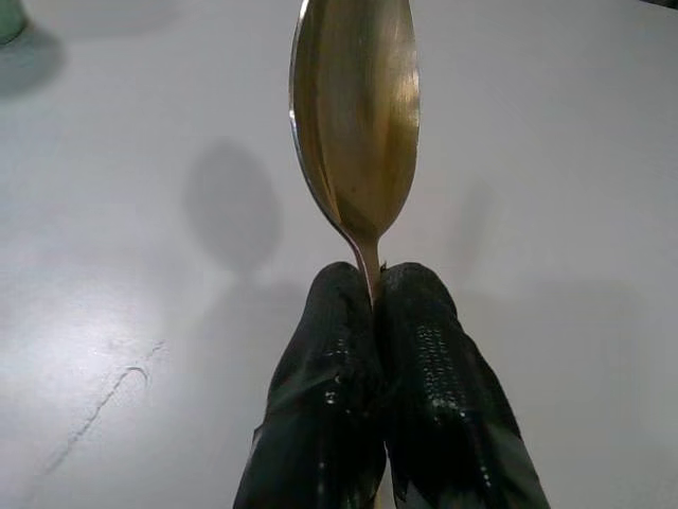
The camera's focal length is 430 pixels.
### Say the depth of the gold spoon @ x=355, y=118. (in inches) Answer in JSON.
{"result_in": 4.2}

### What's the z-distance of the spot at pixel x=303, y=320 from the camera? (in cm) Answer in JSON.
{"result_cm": 7.8}

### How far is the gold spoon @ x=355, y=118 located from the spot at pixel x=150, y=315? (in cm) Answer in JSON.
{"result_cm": 9.7}

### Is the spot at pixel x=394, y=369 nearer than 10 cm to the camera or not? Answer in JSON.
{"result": true}

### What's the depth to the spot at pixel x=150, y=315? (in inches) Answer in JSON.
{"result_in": 5.8}

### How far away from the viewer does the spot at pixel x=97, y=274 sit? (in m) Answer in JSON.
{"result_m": 0.153}

